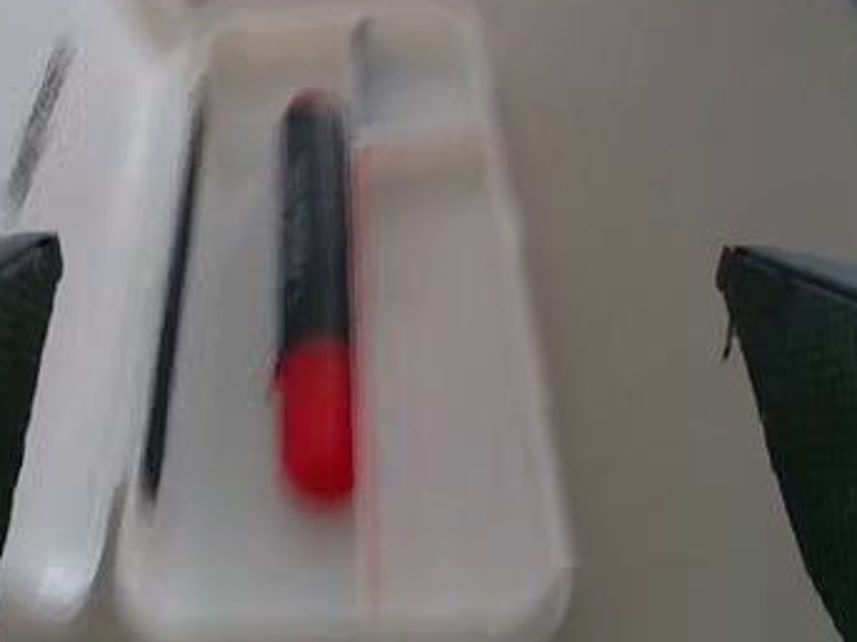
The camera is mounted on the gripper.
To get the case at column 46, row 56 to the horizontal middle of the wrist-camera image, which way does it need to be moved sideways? right
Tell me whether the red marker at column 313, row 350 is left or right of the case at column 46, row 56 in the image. right
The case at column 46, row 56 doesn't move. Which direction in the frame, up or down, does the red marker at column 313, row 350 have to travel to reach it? up
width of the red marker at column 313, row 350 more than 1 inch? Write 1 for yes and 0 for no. 0
